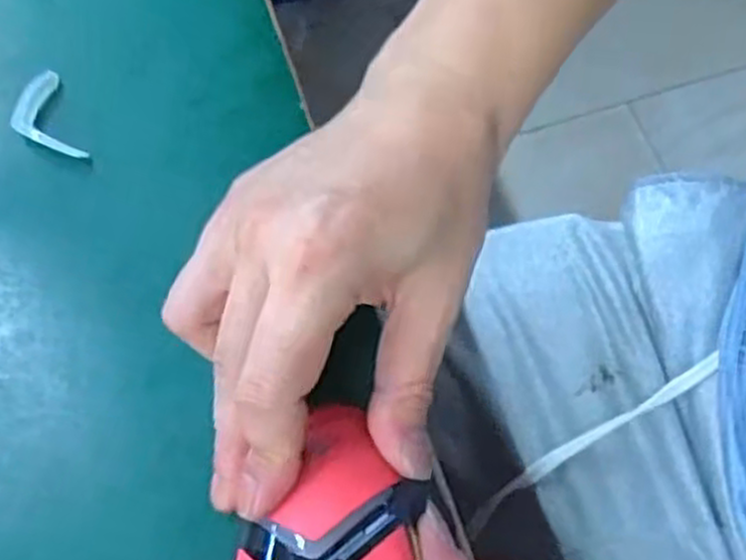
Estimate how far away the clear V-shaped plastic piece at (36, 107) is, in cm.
34.2
